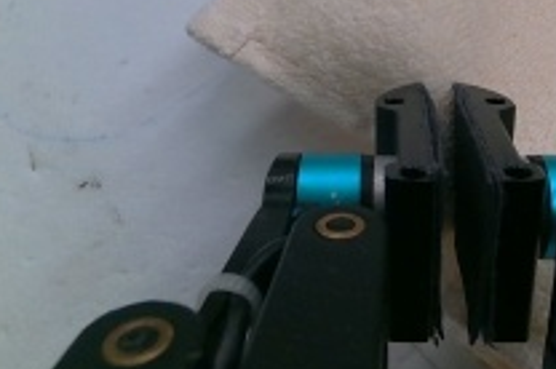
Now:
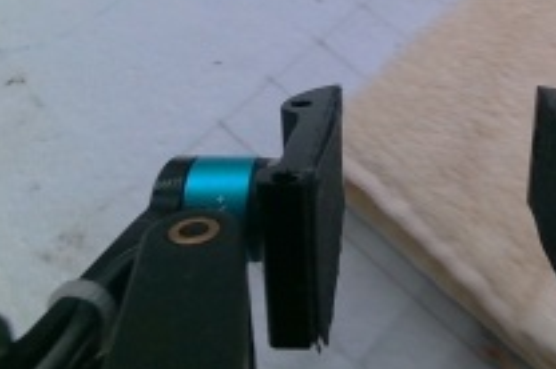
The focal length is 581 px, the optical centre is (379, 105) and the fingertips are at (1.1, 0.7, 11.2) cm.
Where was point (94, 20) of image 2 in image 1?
[184, 103]
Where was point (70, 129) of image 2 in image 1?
[157, 258]
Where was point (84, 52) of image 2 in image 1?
[172, 148]
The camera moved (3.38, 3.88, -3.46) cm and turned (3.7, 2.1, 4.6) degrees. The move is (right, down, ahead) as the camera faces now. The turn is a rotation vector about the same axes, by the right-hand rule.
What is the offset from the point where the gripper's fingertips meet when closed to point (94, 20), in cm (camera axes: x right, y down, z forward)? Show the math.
Same point in image 1: (184, 103)
Lens distortion: small
Without the rotation = (184, 103) rotated by (-3.7, -2.1, -4.6) degrees = (161, 158)
Parallax in y = 158 − 20 = 138 px
Pixels from centre = 158 − 105 = 53 px
Depth = (focal length × move down − pixels from centre × move ahead) ÷ parallax = (581 × 3.88 − 53 × (-3.46)) ÷ 138 = (2254.28 − (-183.38)) ÷ 138 = 2437.66 ÷ 138 = 17.7 cm
Right of the camera = (x − centre x) × depth ÷ focal length = (94 − 379) × 17.7 ÷ 581 = -8.7 cm
Down from the camera = (y − centre y) × depth ÷ focal length = (20 − 105) × 17.7 ÷ 581 = -2.6 cm
From the fingertips = (right, down, depth) − fingertips = (-8.7, -2.6, 17.7) − (1.1, 0.7, 11.2) = (-9.8, -3.3, 6.5) cm
Between the fingers? no
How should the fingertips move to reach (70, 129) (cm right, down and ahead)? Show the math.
Same point in image 1: (157, 258)
Lens distortion: small
Without the rotation = (157, 258) rotated by (-3.7, -2.1, -4.6) degrees = (142, 320)
Parallax in y = 320 − 129 = 191 px
Pixels from centre = 320 − 105 = 215 px
Depth = (focal length × move down − pixels from centre × move ahead) ÷ parallax = (581 × 3.88 − 215 × (-3.46)) ÷ 191 = (2254.28 − (-743.9)) ÷ 191 = 2998.18 ÷ 191 = 15.7 cm
Right of the camera = (x − centre x) × depth ÷ focal length = (70 − 379) × 15.7 ÷ 581 = -8.3 cm
Down from the camera = (y − centre y) × depth ÷ focal length = (129 − 105) × 15.7 ÷ 581 = 0.6 cm
From the fingertips = (right, down, depth) − fingertips = (-8.3, 0.6, 15.7) − (1.1, 0.7, 11.2) = (-9.4, -0.1, 4.5) cm
Between the fingers? no
